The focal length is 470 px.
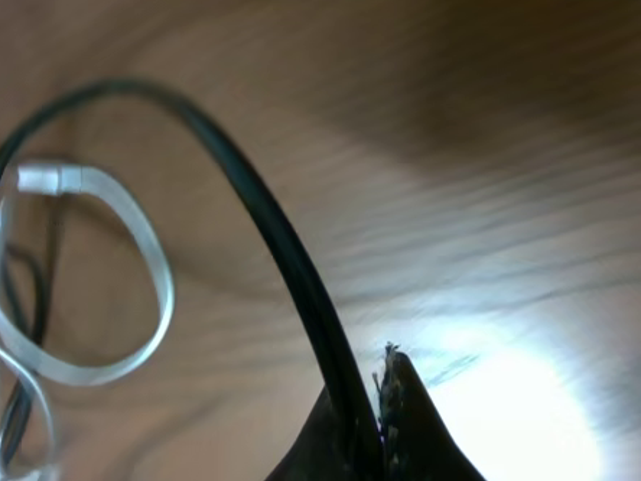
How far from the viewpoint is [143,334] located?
204mm

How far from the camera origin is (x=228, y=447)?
20.4cm

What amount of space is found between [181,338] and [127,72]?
0.105 meters

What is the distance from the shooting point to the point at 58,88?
18.8 centimetres

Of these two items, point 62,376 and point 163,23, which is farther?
point 62,376

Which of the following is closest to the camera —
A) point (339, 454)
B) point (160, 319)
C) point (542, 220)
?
point (339, 454)

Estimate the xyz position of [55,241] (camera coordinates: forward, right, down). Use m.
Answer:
(0.207, -0.111, 0.001)

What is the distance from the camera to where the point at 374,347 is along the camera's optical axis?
170 millimetres

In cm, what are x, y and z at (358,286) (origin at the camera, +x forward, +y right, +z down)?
(16.7, 1.4, 1.6)

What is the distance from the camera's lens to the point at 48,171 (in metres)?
0.199

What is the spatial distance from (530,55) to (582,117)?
2.4 cm

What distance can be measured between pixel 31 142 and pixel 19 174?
0.016 metres

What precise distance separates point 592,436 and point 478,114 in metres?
0.115

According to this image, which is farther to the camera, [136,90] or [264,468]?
[264,468]

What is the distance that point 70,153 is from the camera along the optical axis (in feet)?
0.634

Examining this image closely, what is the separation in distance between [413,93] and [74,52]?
128 millimetres

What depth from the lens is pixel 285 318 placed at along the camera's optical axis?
0.180 meters

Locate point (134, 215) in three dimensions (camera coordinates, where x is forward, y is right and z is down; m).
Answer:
(0.190, -0.072, -0.010)

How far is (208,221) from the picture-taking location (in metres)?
0.180

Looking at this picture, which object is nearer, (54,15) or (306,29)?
(306,29)

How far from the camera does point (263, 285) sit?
0.179 m

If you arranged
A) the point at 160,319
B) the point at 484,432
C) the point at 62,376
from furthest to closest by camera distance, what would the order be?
the point at 62,376, the point at 160,319, the point at 484,432

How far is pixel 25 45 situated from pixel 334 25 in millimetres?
124
